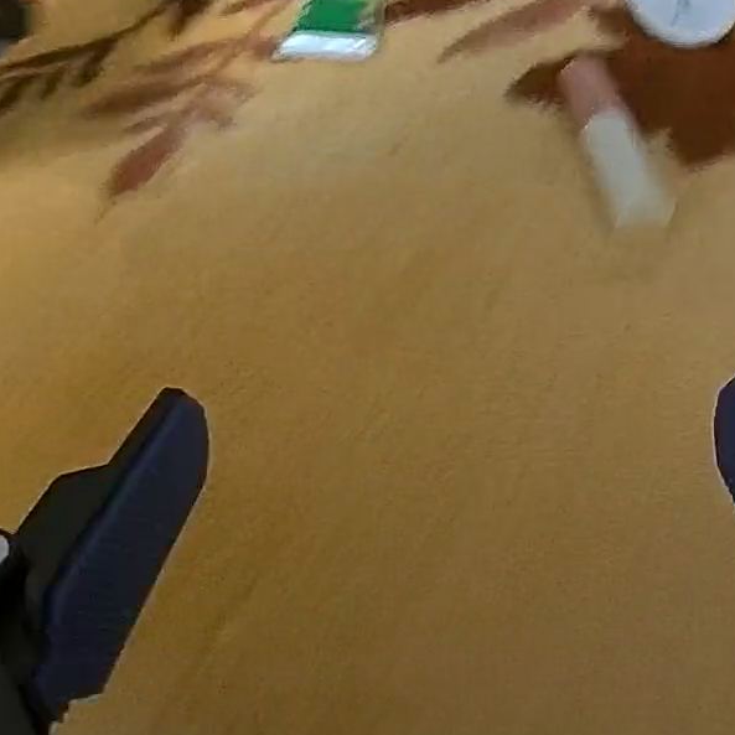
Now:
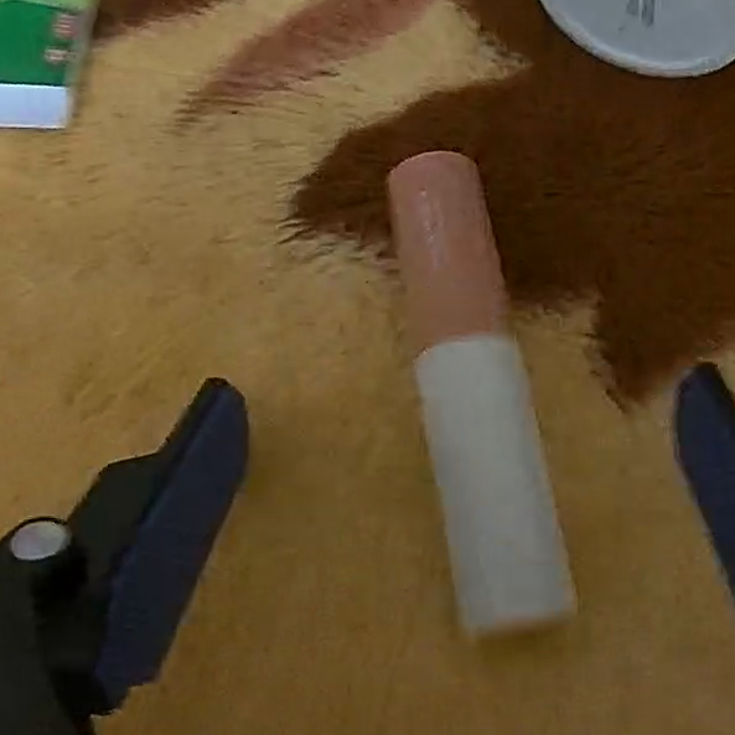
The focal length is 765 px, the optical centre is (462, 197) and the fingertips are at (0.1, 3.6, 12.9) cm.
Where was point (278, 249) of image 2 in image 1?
[500, 106]
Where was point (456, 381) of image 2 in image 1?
[604, 129]
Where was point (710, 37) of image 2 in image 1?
[720, 16]
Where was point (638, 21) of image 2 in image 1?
[683, 12]
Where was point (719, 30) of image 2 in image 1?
[723, 10]
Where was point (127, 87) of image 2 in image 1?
[407, 42]
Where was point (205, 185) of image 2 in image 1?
[457, 83]
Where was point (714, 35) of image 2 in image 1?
[721, 14]
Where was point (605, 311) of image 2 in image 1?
[674, 135]
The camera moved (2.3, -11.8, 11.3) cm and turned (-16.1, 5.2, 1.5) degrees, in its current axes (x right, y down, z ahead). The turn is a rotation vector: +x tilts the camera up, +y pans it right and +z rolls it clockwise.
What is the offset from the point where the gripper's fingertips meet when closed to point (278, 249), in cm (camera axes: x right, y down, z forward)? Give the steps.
Match in image 1: (500, 106)
Lens distortion: small
Corrected for the turn = (500, 106) rotated by (16.1, -5.2, -1.5) degrees = (425, -126)
Shift in y = -126 - 249 = -375 px
Pixels from centre = -126 - 197 = -323 px
Depth = (focal length * move down - pixels from centre * move ahead) / shift = (765 * (-11.8) - (-323) * 11.3) / (-375) = (-9027 - (-3649.9)) / (-375) = -5377.1 / (-375) = 14.3 cm
Right of the camera = (x - centre x) * depth / focal length = (278 - 462) * 14.3 / 765 = -3.4 cm
Down from the camera = (y - centre y) * depth / focal length = (249 - 197) * 14.3 / 765 = 1.0 cm
Offset = (right, down, depth) - fingertips = (-3.4, 1.0, 14.3) - (0.1, 3.6, 12.9) = (-3.5, -2.6, 1.4) cm
Between the fingers? no
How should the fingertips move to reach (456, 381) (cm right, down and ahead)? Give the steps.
Match in image 1: (604, 129)
Lens distortion: small
Corrected for the turn = (604, 129) rotated by (16.1, -5.2, -1.5) degrees = (535, -100)
Shift in y = -100 - 381 = -481 px
Pixels from centre = -100 - 197 = -297 px
Depth = (focal length * move down - pixels from centre * move ahead) / shift = (765 * (-11.8) - (-297) * 11.3) / (-481) = (-9027 - (-3356.1)) / (-481) = -5670.9 / (-481) = 11.8 cm
Right of the camera = (x - centre x) * depth / focal length = (456 - 462) * 11.8 / 765 = -0.1 cm
Down from the camera = (y - centre y) * depth / focal length = (381 - 197) * 11.8 / 765 = 2.8 cm
Offset = (right, down, depth) - fingertips = (-0.1, 2.8, 11.8) - (0.1, 3.6, 12.9) = (-0.2, -0.8, -1.1) cm
Between the fingers? maybe
